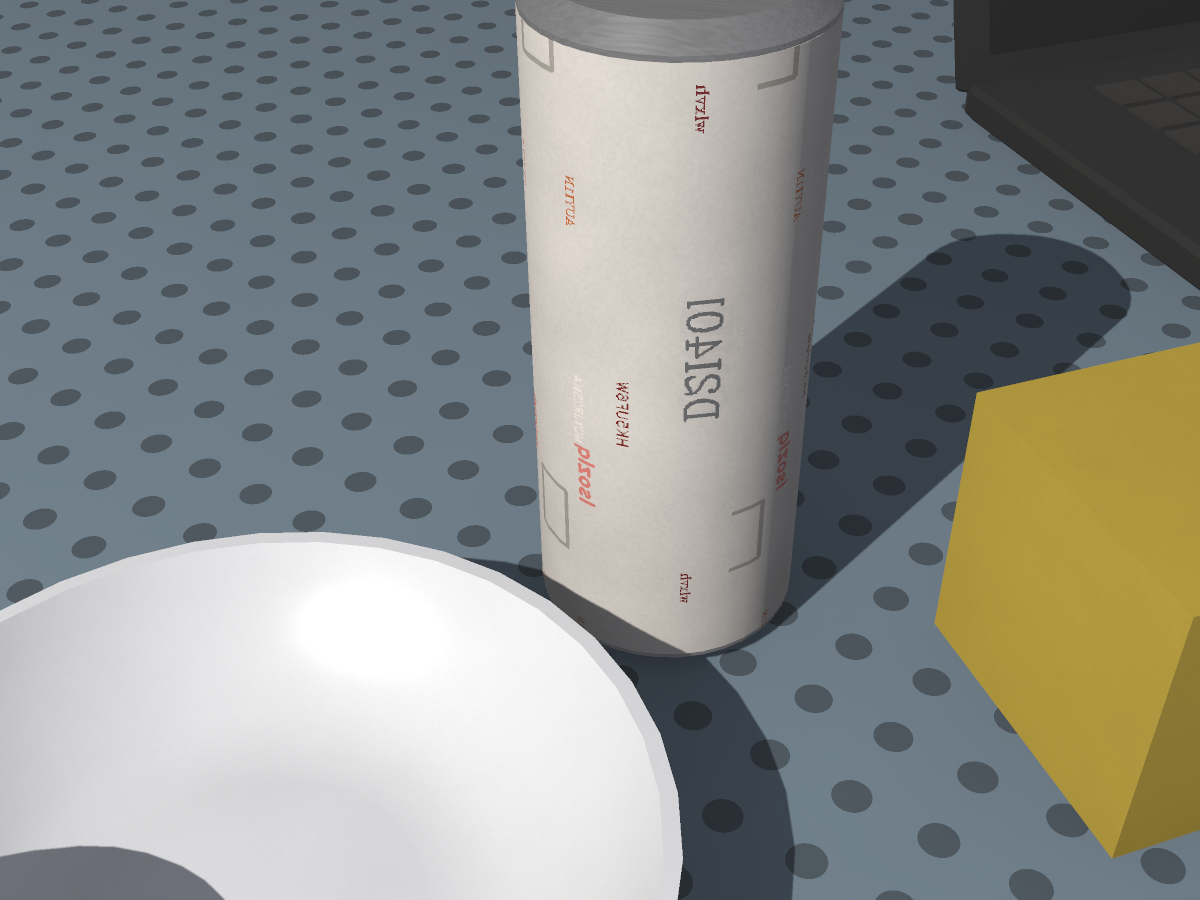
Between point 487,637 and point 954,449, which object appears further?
point 954,449

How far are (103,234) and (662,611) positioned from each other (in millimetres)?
247

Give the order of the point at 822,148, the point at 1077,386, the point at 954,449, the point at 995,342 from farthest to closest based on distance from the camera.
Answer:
the point at 995,342
the point at 954,449
the point at 1077,386
the point at 822,148

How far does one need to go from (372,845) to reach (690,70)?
14.3 centimetres

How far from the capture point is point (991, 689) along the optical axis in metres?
0.282

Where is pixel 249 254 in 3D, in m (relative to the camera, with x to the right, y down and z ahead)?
(-0.105, -0.058, 0.425)

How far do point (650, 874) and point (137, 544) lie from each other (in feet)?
0.519

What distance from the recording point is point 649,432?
0.829 feet

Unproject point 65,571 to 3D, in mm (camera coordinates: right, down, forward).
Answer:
(-118, 27, 315)

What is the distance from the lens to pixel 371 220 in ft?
1.448

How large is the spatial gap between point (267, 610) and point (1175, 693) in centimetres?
16.5

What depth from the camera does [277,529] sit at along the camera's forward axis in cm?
32.6

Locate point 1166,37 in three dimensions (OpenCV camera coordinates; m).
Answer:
(0.202, -0.147, 0.507)

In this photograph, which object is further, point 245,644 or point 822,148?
point 245,644

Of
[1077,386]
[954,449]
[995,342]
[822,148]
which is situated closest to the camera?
[822,148]

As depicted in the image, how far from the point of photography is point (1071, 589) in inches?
9.71

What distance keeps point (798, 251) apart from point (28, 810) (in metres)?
0.167

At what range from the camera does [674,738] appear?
0.275m

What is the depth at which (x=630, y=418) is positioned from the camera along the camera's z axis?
0.252 m

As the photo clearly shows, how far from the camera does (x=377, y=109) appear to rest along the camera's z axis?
1.660 ft

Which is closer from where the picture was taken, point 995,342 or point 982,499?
point 982,499

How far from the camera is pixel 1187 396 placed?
26.1 cm

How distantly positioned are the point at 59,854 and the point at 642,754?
0.105m
